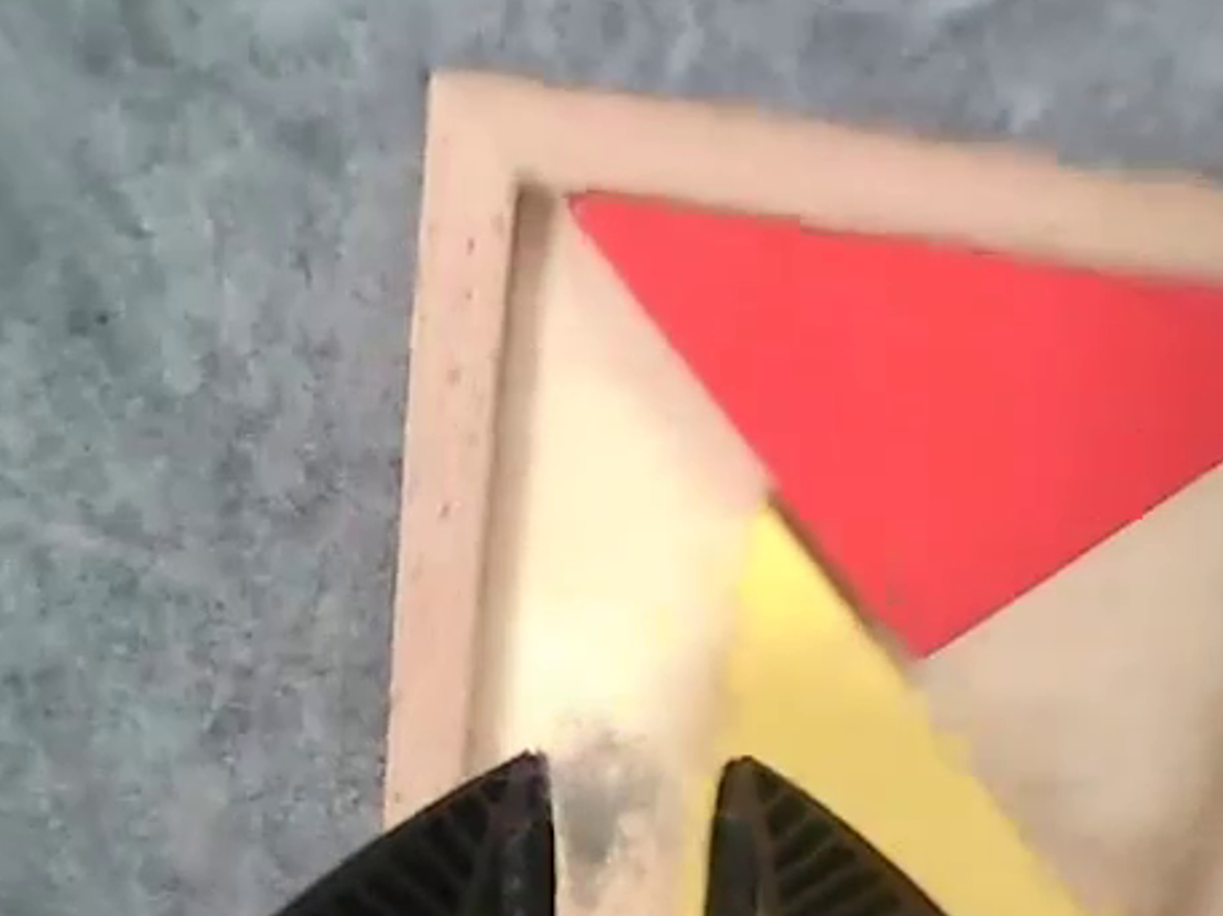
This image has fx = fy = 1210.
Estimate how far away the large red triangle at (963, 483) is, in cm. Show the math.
True size ≈ 4.8 cm
Edge pixels: (940, 644), (997, 255)
Size in the image = √((997 - 940)² + (644 - 255)²) = 393 px
Depth = focal length × true size / size in the image = 1210 × 4.8 / 393 = 14.8 cm
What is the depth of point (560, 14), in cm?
13.4
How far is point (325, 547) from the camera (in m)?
0.154
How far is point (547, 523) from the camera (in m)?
0.153
